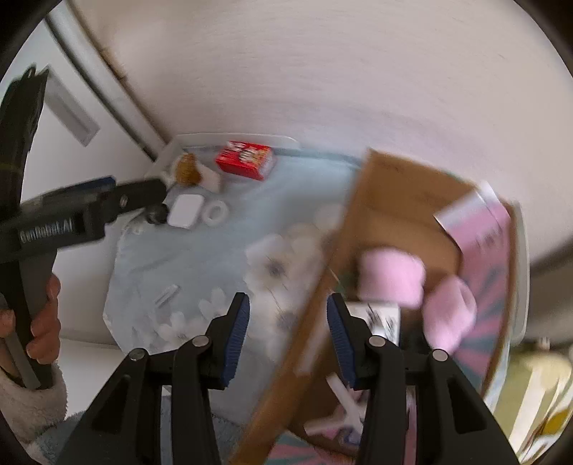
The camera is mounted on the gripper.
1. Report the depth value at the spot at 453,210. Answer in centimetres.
20.4 centimetres.
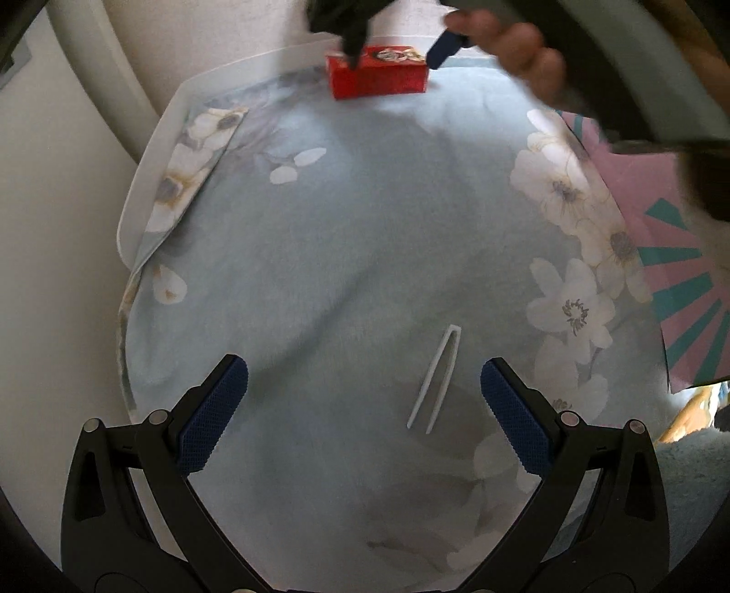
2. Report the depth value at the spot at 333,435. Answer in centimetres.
13.2 centimetres.
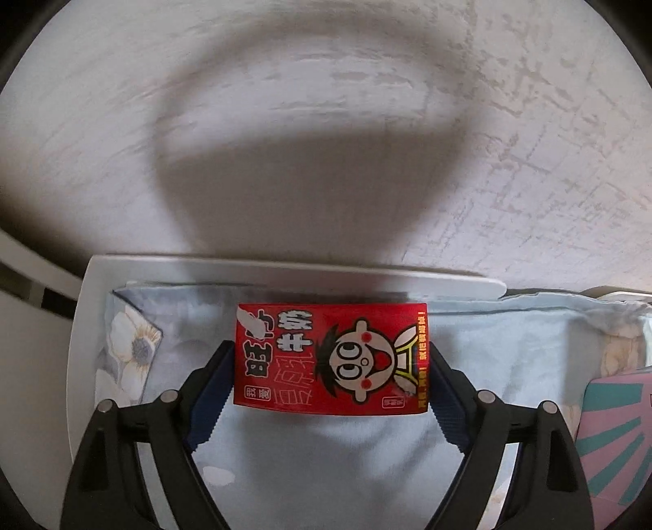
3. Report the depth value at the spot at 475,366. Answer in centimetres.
13.5 centimetres.
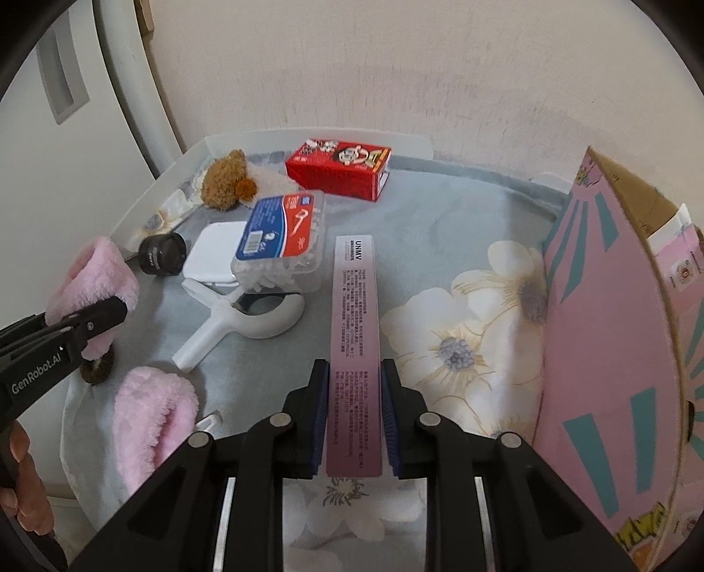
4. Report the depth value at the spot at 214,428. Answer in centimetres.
13.4 centimetres.
